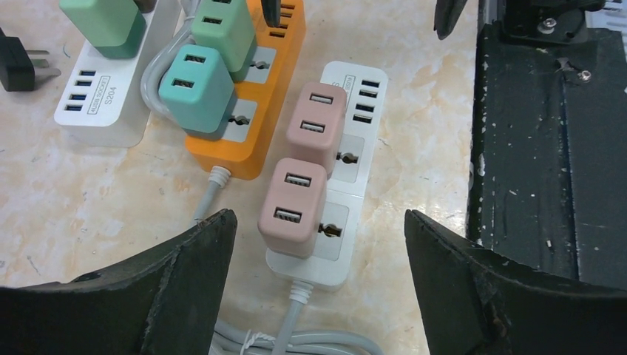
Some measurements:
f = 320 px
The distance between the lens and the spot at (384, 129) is 25.1 centimeters.
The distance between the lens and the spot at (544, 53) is 27.3 centimeters.
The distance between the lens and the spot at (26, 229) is 22.6 centimeters.
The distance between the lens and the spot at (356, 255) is 21.6 centimeters.
